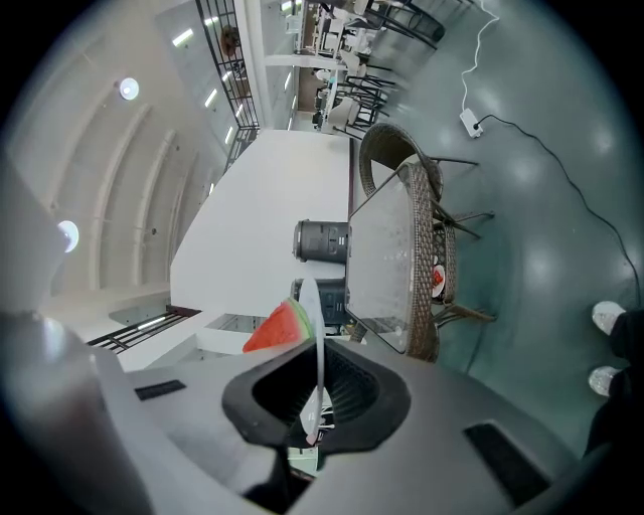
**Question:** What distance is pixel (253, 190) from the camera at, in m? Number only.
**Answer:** 2.579

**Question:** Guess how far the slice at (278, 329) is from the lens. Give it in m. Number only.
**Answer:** 0.123

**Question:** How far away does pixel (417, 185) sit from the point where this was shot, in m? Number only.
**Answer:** 0.379

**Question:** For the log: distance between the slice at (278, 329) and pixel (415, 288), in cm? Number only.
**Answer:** 38.8

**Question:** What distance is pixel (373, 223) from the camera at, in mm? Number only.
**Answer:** 659

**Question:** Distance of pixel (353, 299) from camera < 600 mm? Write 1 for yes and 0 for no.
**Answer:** 0

